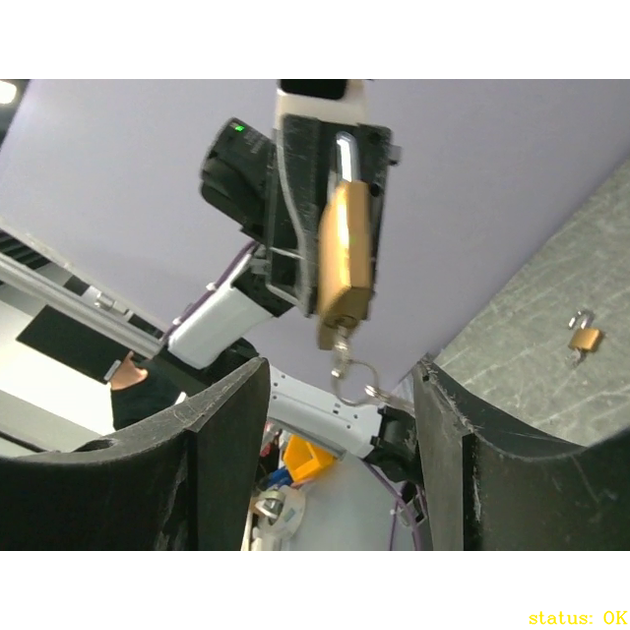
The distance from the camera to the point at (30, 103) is 78.4 cm.
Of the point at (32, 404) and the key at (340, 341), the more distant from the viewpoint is the point at (32, 404).
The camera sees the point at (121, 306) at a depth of 95.6 cm.
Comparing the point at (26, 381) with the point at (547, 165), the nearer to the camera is the point at (547, 165).
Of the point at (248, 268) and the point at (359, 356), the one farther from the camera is the point at (359, 356).
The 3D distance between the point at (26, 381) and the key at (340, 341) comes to 365.1 cm.
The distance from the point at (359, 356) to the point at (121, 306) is 52.0 cm.
